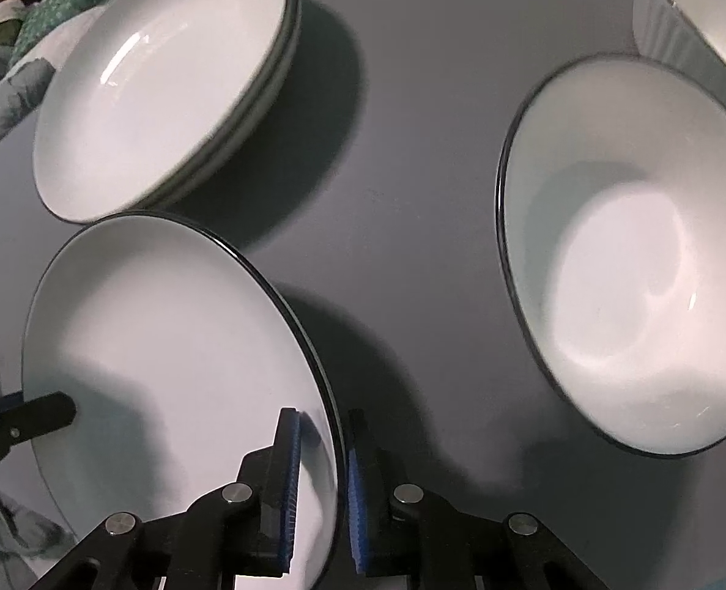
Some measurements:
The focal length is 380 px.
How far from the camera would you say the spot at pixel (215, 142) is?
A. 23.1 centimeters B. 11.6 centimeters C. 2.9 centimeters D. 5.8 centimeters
B
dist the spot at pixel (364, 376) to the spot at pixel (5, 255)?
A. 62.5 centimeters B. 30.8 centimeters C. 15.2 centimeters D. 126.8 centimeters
B
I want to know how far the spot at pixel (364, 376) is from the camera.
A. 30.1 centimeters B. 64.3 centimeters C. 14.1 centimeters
C
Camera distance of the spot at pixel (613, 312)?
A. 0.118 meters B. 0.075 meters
A
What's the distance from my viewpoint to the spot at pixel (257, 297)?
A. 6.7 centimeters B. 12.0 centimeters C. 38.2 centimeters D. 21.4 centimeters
B
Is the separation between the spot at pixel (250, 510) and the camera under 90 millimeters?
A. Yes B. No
A
